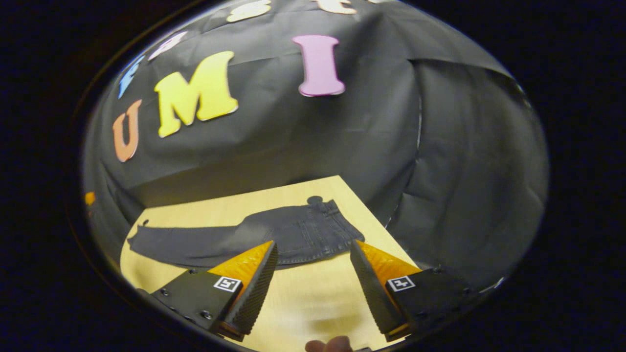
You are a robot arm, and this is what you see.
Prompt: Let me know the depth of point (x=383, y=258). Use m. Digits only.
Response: 0.100

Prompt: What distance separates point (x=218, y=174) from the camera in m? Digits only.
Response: 0.508

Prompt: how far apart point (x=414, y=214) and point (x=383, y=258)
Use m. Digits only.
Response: 0.638

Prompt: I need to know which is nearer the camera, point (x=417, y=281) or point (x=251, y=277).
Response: point (x=417, y=281)

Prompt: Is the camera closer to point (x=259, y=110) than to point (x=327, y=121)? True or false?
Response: True

